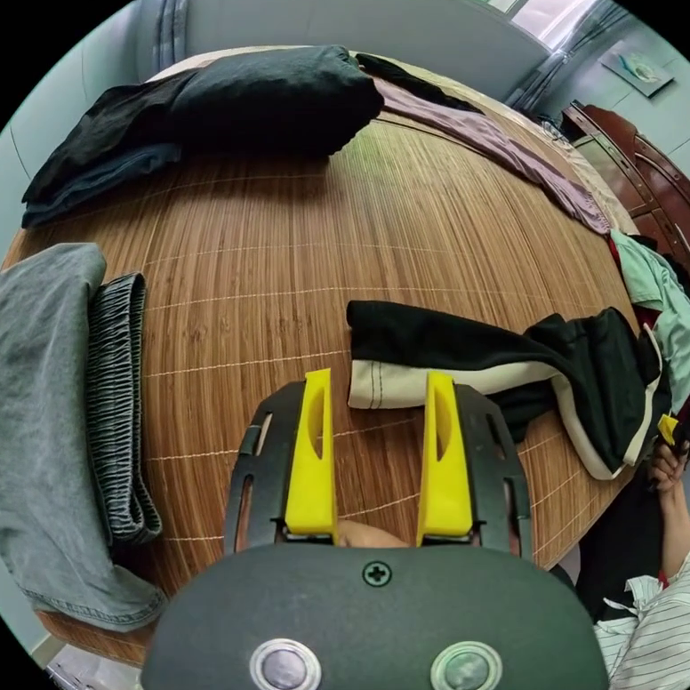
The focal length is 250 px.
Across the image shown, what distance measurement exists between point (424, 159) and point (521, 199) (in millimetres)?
260

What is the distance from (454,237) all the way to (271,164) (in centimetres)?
28.0

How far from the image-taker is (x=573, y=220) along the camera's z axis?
516 mm

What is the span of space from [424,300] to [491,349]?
0.303 feet

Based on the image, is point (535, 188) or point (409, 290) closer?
point (409, 290)

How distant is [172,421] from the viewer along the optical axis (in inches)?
7.29

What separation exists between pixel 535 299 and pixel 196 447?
0.483 meters

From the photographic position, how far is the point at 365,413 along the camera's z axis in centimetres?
22.0

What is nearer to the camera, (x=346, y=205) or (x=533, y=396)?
(x=533, y=396)

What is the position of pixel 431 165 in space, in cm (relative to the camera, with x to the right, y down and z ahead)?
(14.4, -33.1, 37.8)

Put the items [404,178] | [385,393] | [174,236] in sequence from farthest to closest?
[404,178] → [174,236] → [385,393]

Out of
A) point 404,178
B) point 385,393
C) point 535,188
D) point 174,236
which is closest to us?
point 385,393

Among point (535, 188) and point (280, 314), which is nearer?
point (280, 314)

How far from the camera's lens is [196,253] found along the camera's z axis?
0.241 m

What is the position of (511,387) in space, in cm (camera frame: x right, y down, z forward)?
(17.9, 4.2, 22.9)

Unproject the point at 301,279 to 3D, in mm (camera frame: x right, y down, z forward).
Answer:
(-44, -67, 253)

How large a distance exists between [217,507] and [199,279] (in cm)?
21.3

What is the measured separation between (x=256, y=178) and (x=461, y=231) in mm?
296

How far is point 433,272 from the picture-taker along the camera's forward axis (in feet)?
0.957

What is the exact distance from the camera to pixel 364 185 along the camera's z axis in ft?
1.049

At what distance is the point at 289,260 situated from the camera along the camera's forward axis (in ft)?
0.846

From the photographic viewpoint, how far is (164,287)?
222 mm

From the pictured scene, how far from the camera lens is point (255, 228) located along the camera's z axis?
26.4 centimetres
